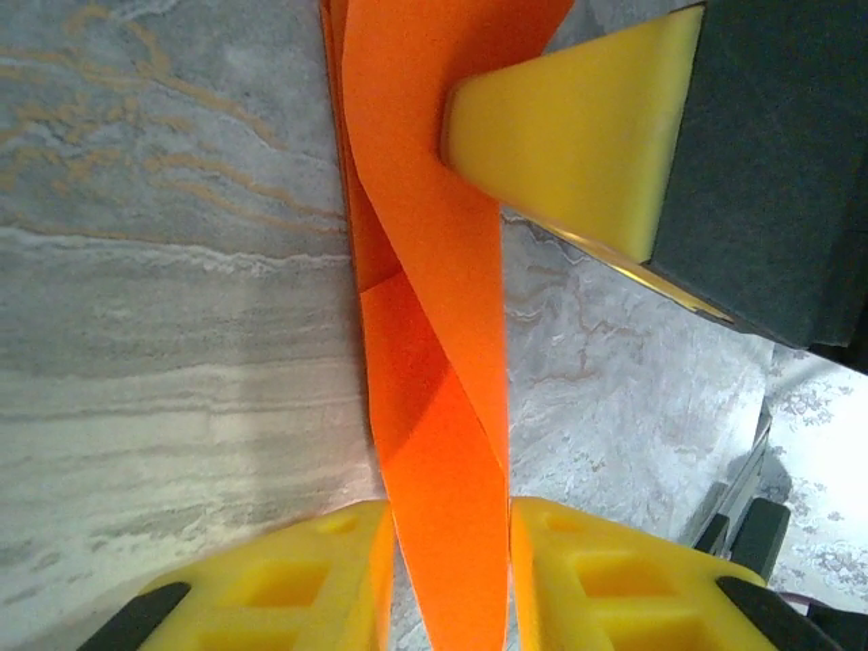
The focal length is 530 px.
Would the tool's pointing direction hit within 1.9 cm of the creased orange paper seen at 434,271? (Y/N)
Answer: N.
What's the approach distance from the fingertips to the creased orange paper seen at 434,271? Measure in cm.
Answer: Approx. 2.2 cm.
